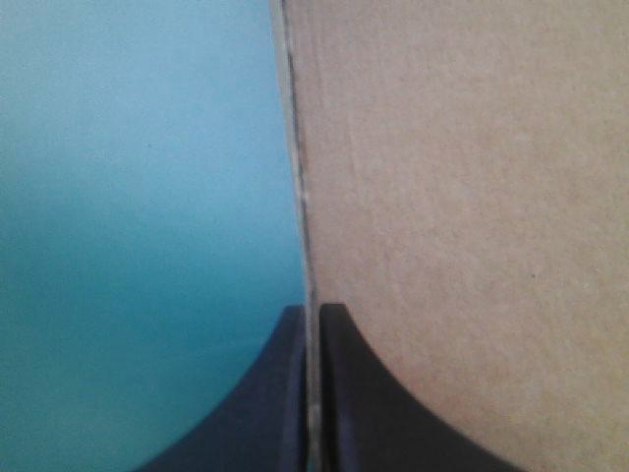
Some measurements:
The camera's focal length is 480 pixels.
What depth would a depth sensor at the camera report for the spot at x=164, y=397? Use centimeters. Approx. 24.6 centimetres
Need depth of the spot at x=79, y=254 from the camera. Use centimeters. Approx. 26.2 centimetres
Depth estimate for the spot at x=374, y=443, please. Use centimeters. Approx. 6.3 centimetres
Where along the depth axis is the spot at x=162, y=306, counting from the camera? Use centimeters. Approx. 25.2 centimetres
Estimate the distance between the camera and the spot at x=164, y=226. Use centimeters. Approx. 25.6 centimetres
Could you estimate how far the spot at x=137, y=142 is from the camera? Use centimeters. Approx. 26.3 centimetres
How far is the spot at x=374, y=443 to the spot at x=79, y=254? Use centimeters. Approx. 23.9 centimetres
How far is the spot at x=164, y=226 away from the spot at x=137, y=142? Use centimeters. Approx. 4.9 centimetres
